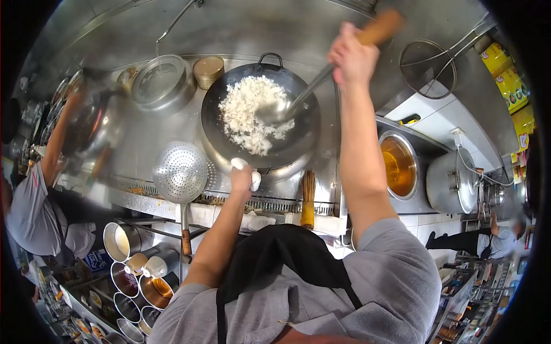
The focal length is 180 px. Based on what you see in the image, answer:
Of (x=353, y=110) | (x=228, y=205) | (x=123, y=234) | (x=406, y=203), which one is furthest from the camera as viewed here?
(x=406, y=203)

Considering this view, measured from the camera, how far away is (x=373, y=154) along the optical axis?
0.281 m

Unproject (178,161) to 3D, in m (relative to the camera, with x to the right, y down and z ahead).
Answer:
(-0.398, -0.056, 0.674)

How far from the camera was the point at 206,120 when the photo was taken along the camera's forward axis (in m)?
0.582

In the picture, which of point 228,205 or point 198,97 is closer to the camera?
point 228,205

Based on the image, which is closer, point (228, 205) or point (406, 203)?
point (228, 205)

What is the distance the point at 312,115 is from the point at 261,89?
0.784 feet

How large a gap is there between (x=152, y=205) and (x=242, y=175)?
1.617ft

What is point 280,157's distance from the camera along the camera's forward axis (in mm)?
664

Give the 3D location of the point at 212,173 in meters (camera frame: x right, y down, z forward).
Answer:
(-0.264, -0.002, 0.757)

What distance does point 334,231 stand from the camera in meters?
0.713

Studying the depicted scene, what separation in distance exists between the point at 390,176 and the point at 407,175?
0.133 metres

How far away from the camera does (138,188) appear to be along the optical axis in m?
0.695

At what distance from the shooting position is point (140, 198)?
63.7 centimetres

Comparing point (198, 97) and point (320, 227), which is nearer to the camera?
point (320, 227)

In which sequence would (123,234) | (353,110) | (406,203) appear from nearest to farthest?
1. (353,110)
2. (123,234)
3. (406,203)

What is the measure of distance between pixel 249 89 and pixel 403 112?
0.695 m

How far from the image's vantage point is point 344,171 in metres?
0.330

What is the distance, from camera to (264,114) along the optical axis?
0.535 metres

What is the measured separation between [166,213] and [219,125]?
43.6 cm

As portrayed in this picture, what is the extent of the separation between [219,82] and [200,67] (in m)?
0.285

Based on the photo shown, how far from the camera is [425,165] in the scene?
80.4 centimetres

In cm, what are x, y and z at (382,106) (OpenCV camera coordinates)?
(44.0, -26.8, 56.2)
